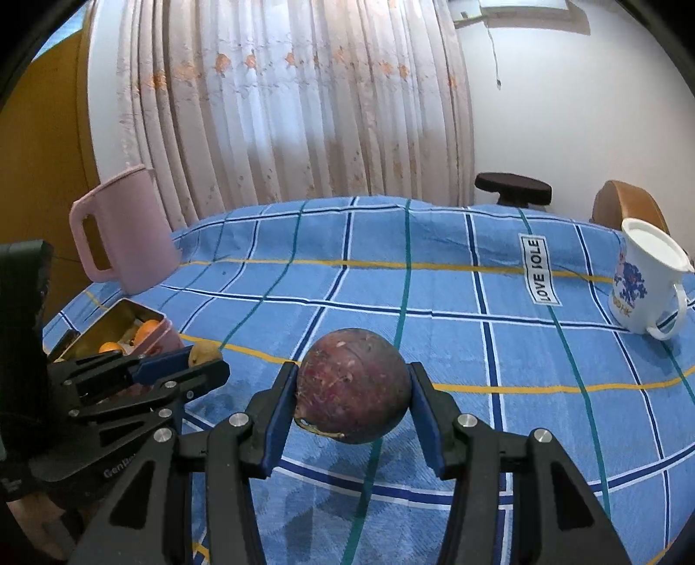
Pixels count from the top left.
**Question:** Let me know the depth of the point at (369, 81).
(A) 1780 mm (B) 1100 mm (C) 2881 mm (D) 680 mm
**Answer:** B

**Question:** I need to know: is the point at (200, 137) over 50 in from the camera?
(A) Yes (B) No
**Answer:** B

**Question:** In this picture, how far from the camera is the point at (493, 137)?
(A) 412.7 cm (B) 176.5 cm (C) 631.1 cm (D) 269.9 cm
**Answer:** B

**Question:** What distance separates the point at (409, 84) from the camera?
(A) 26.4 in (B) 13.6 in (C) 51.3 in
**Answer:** C

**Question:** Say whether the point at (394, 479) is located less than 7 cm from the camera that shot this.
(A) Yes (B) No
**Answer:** B

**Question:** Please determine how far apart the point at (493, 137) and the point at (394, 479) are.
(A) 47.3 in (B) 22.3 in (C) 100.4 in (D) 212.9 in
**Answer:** C

